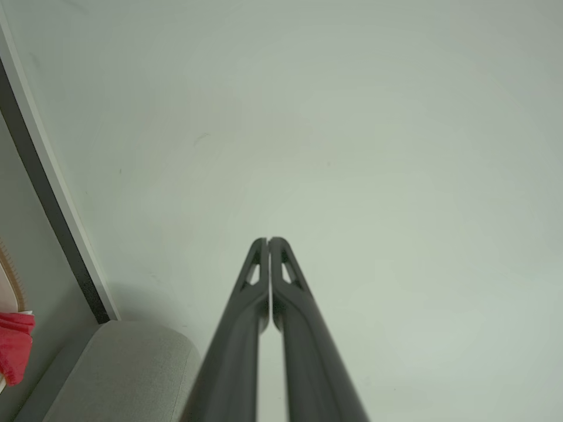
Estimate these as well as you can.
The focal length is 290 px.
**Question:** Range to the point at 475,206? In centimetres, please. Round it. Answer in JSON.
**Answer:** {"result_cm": 62}

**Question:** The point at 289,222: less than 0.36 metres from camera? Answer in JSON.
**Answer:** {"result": false}

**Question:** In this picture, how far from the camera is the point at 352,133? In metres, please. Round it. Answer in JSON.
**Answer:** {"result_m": 0.54}

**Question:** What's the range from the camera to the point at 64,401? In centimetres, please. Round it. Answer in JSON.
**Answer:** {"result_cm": 48}

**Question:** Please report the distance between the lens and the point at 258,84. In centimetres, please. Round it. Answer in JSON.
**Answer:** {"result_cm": 49}

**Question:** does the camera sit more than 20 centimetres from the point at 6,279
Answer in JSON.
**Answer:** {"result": true}

